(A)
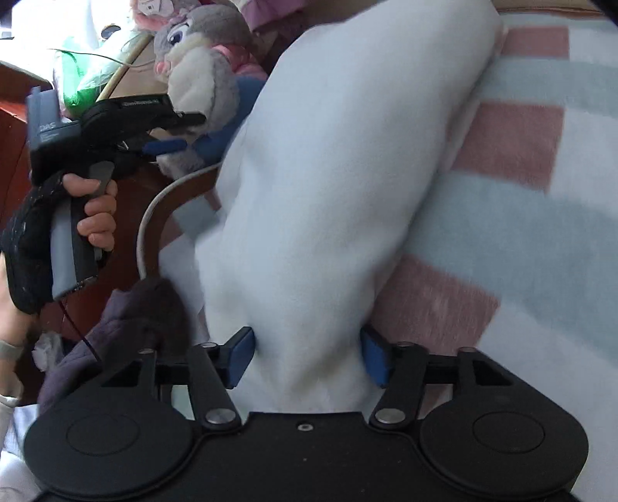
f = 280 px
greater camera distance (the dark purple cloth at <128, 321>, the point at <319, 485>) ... The dark purple cloth at <128, 321>.
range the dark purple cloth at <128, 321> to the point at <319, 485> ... 0.39 m.
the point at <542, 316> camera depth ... 0.09 m.
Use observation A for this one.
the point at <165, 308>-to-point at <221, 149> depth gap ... 0.16 m.
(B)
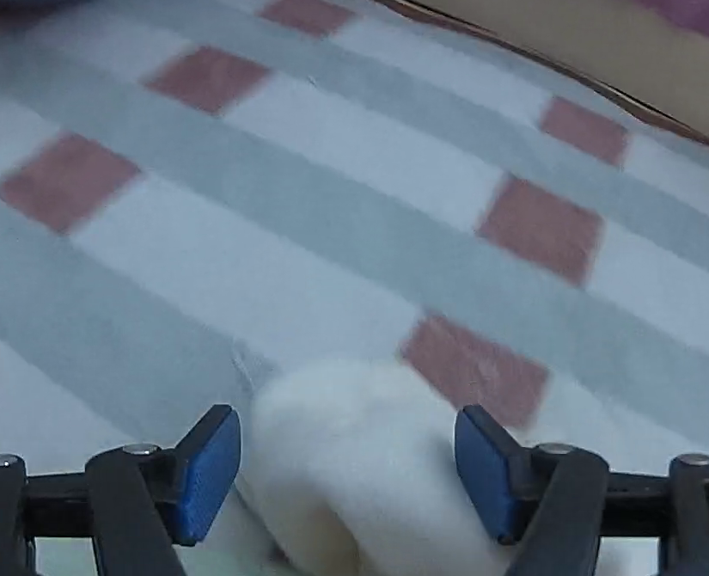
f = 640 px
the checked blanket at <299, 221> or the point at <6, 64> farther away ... The point at <6, 64>.
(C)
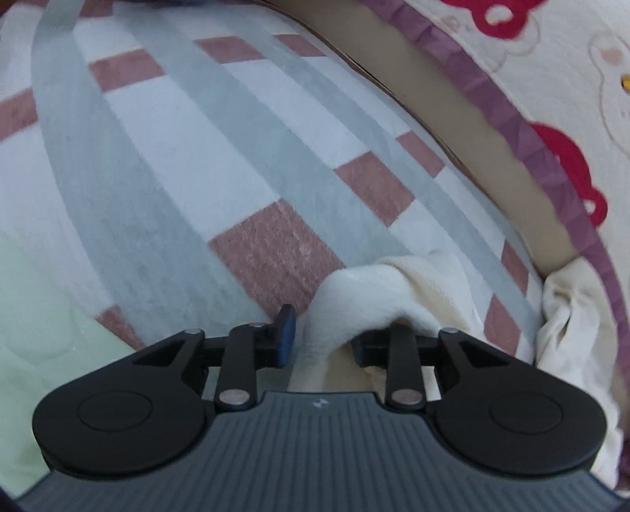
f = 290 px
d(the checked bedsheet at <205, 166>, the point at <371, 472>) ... 0.20 m.
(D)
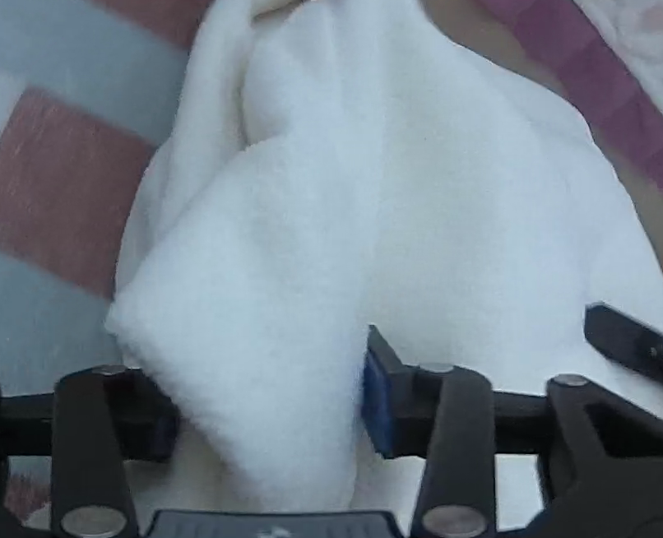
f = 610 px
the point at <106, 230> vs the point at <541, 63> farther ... The point at <541, 63>.
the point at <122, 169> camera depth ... 0.21 m.
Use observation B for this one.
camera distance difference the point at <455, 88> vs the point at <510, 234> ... 0.09 m.
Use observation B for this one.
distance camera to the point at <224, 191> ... 0.34 m.
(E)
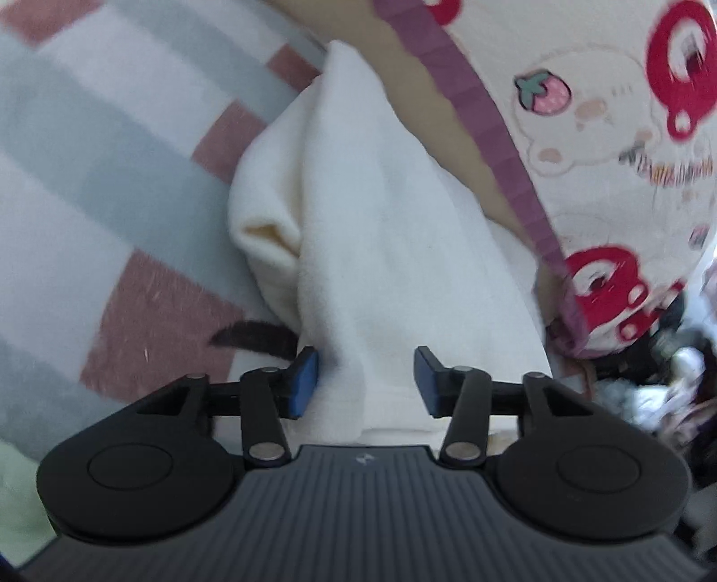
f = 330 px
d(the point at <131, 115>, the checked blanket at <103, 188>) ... 0.05 m.
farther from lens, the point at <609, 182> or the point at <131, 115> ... The point at <609, 182>.
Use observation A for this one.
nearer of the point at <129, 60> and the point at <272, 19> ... The point at <272, 19>.
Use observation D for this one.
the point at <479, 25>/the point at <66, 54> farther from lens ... The point at <479, 25>.
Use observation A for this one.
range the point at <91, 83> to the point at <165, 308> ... 0.64 m.
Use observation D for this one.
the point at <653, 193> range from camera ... 0.49 m.
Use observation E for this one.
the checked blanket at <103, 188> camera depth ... 0.13 m.
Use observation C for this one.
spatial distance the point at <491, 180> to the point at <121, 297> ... 0.46 m.
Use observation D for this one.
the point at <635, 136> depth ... 0.44 m.
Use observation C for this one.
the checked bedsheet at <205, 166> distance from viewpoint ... 0.19 m.
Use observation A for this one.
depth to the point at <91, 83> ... 0.47 m.
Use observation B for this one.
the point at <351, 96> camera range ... 0.42 m.
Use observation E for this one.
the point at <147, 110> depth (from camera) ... 0.15 m.
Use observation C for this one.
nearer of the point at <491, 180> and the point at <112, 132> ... The point at <112, 132>.
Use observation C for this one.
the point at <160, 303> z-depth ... 0.13 m.
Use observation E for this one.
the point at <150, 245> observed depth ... 0.15 m.
